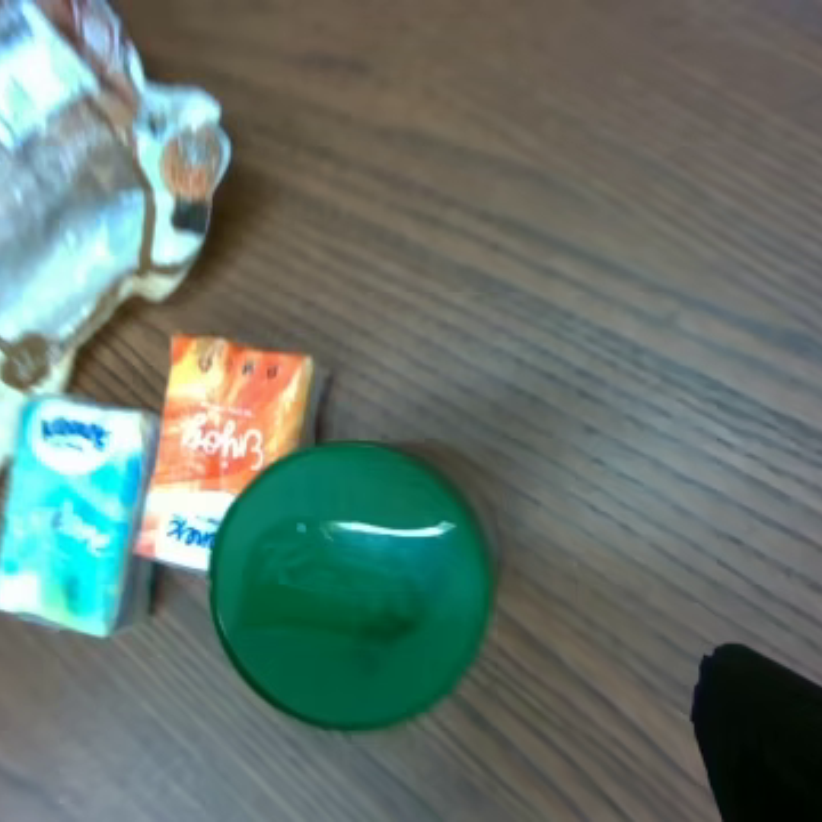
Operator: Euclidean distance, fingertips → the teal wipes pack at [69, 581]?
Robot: roughly 17.5 cm
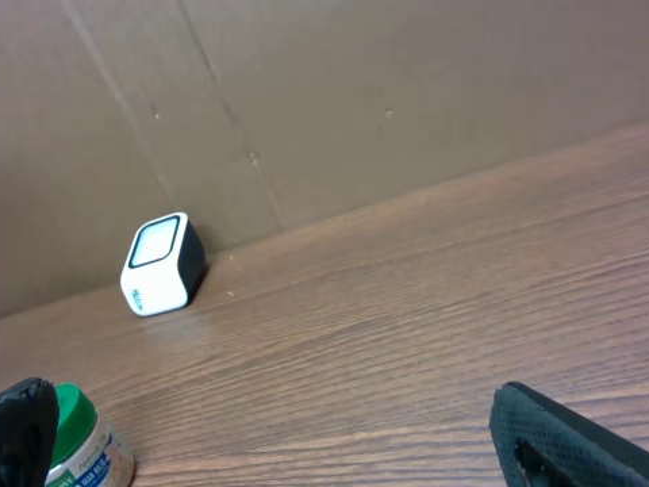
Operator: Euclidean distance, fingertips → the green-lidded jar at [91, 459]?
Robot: roughly 28.3 cm
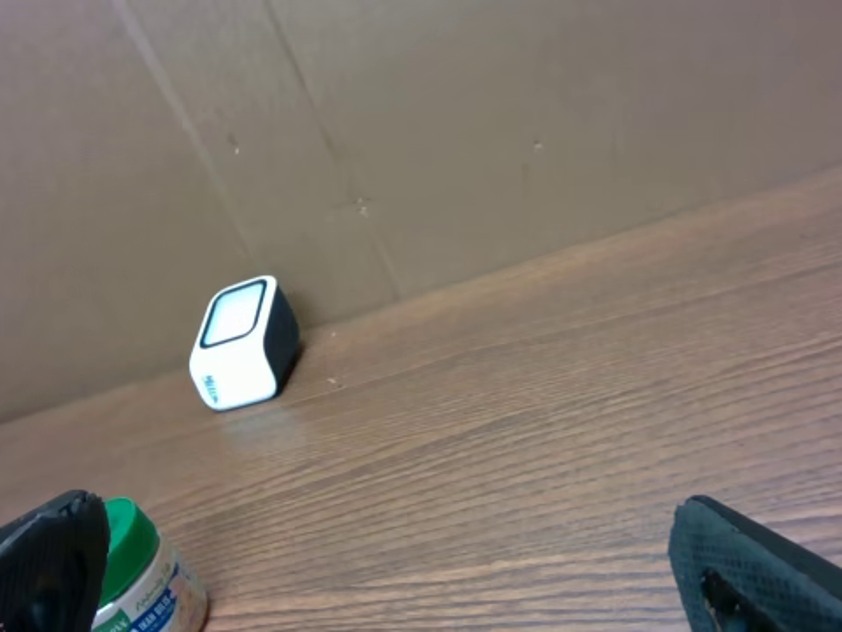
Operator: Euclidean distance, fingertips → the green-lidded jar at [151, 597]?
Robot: roughly 28.3 cm
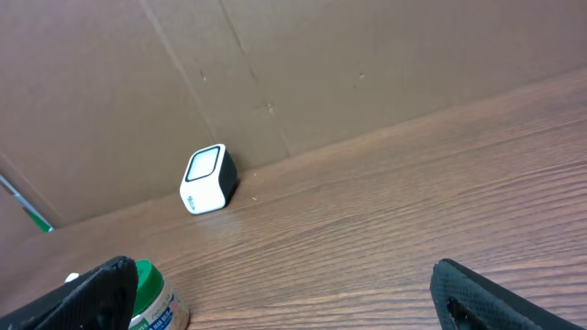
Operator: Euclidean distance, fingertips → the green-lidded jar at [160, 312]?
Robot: roughly 28.3 cm
